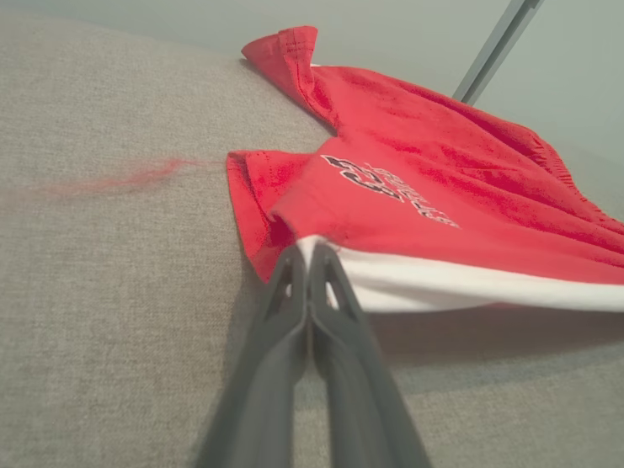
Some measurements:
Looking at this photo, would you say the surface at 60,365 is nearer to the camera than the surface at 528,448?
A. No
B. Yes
B. Yes
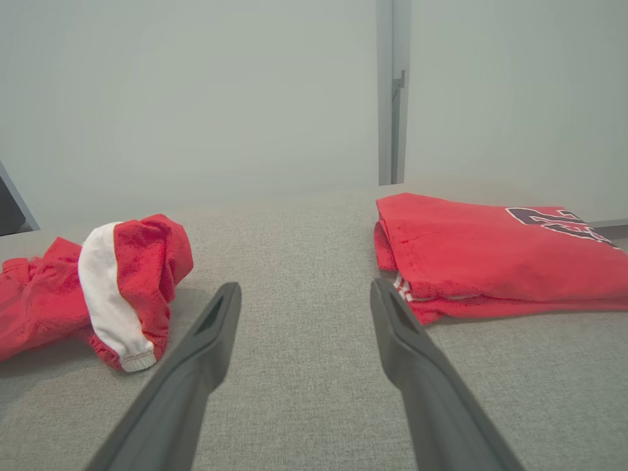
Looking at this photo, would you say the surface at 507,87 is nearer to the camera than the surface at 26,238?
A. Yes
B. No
B. No
